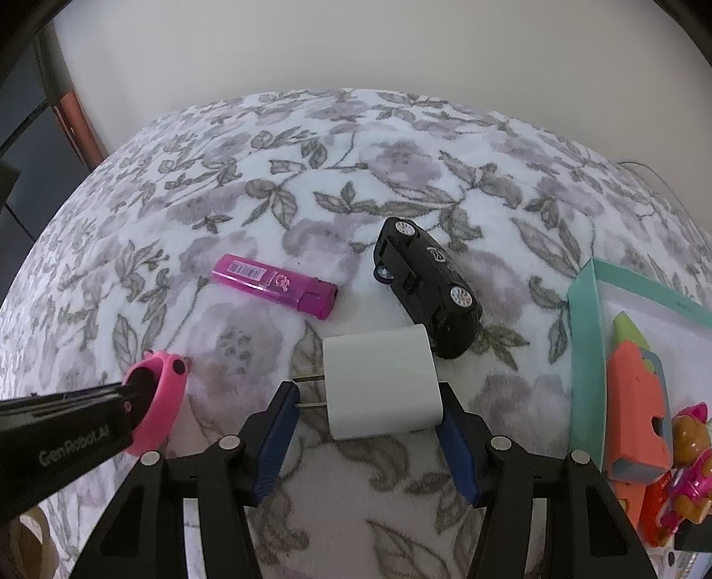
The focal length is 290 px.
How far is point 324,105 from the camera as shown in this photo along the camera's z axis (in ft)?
1.014

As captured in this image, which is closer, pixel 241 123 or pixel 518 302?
pixel 518 302

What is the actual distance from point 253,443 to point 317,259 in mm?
112

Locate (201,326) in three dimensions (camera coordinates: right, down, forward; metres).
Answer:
(-0.090, 0.020, 0.148)

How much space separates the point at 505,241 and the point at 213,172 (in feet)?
0.876

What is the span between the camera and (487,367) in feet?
0.397

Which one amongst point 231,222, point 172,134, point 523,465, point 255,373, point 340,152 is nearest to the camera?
point 523,465

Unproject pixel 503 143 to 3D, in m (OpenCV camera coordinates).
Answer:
(0.145, -0.149, 0.231)

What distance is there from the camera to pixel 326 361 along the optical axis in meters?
0.105

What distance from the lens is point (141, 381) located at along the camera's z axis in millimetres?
113

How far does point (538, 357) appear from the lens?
4.72 inches

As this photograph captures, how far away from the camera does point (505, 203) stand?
18.0cm

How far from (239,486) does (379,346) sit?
69mm

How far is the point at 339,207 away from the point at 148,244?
0.166m

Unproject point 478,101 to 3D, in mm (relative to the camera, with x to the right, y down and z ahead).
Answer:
(160, -255, 296)

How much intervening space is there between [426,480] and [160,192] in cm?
34.5

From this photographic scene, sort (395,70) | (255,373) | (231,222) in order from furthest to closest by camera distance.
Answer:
(395,70) > (231,222) > (255,373)

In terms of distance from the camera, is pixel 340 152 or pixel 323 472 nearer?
pixel 323 472

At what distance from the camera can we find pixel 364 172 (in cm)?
20.8

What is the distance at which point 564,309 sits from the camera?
0.132m

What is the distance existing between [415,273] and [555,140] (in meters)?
0.298

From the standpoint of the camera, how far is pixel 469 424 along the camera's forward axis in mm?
80

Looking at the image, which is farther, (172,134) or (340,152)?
(172,134)
